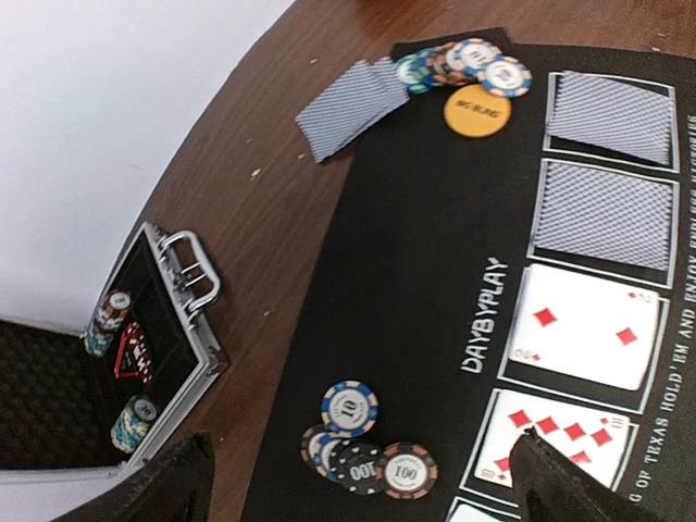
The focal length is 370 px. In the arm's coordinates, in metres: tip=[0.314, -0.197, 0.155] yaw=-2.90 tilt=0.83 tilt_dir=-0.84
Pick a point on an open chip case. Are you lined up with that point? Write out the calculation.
Open chip case: at (152, 337)
Where the gripper would land, going straight down: (464, 408)
Error right in the picture ≈ -0.331 m
Error up in the picture ≈ 0.051 m
Picture right, in the arm's axes = (cos(yaw), sin(yaw)) = (cos(-2.90), sin(-2.90)) = (-0.971, -0.239)
Picture up, in the arm's axes = (-sin(yaw), cos(yaw)) = (0.239, -0.971)
Move = error right × picture right + error up × picture up = -0.331 × (-0.971, -0.239) + 0.051 × (0.239, -0.971) = (0.334, 0.030) m
Goal = tip + move = (0.314, -0.197) + (0.334, 0.030) = (0.648, -0.167) m
Length of the move = √(0.334² + 0.030²) = 0.335 m
Lined up (within 0.02 m)? 0.335 ≥ 0.02, so no
